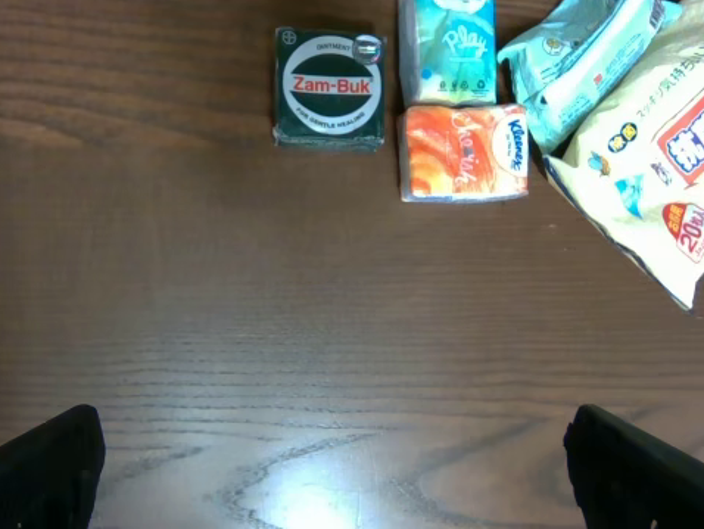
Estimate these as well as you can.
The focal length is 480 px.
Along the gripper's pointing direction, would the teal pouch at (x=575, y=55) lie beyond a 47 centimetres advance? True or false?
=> False
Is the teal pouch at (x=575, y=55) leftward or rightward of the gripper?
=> In the photo, the teal pouch at (x=575, y=55) is found to the right of the gripper.
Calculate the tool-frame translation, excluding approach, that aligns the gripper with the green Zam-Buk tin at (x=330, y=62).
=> The in-plane displacement from the gripper axis to the green Zam-Buk tin at (x=330, y=62) amounts to 0.1 centimetres left and 5.6 centimetres up.
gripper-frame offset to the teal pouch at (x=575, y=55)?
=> The fingertips will meet the teal pouch at (x=575, y=55) after a gripper-frame move of 13.8 centimetres right, 6.0 centimetres up and 22.5 centimetres forward.
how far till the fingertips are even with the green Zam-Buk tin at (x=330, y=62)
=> The along-axis distance from the fingertips to the green Zam-Buk tin at (x=330, y=62) works out to 22.2 centimetres.
